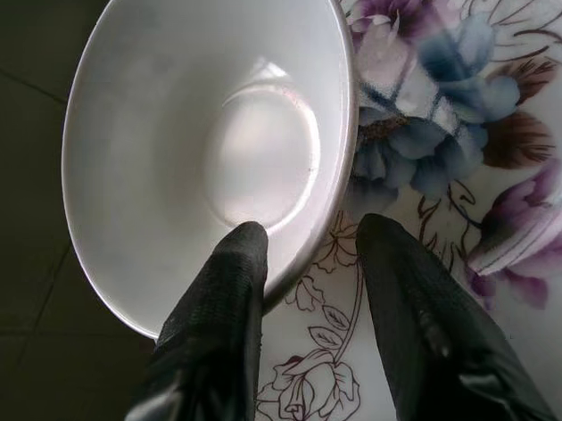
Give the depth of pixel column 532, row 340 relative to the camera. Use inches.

Its depth is about 3.5 in.

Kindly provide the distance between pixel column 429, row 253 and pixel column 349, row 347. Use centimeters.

Just about 4.5 cm.

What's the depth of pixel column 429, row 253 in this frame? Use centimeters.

It's roughly 9.1 cm from the lens.

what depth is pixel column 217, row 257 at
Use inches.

About 3.1 in from the camera.

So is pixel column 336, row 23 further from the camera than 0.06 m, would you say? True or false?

true

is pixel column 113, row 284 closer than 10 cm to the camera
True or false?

false

